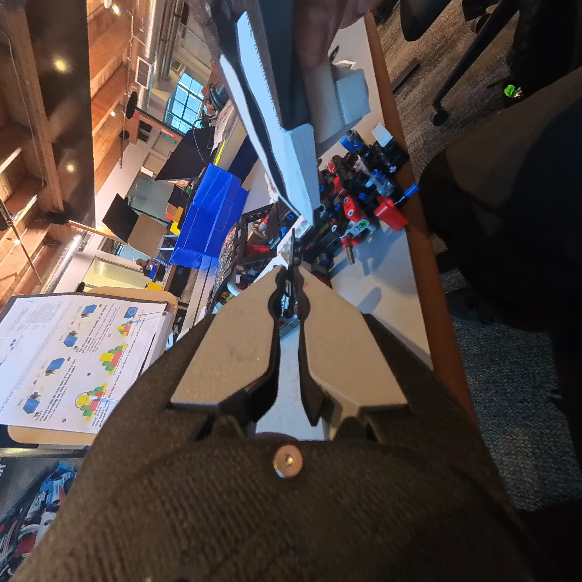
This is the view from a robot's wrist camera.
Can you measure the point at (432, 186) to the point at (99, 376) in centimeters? 69.1 cm
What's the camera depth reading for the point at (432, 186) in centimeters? 31.5 cm
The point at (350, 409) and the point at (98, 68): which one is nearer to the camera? The point at (350, 409)
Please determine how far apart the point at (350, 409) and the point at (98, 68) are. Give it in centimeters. 671.8 cm
